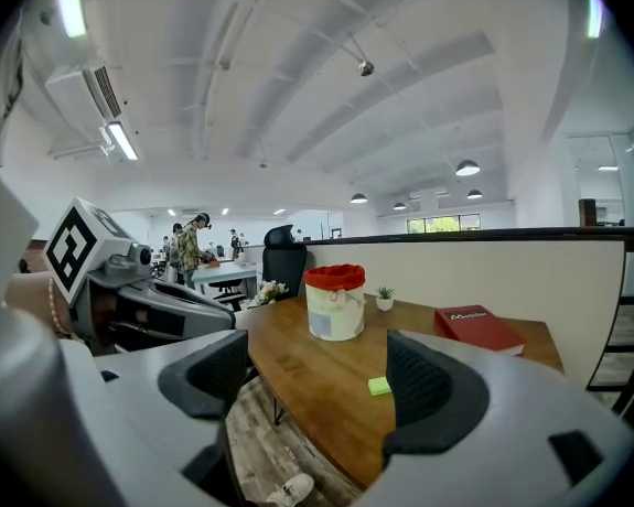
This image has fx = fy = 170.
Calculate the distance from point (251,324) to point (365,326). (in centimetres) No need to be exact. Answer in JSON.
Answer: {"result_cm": 40}
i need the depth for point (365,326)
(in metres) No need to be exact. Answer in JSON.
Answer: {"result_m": 0.51}
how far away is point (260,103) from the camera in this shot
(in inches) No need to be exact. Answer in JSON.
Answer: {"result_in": 90}
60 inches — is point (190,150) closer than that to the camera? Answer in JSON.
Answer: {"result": false}
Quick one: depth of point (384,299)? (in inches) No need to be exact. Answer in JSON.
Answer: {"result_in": 24}
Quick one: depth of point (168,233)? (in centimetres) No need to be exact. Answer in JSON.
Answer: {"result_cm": 417}
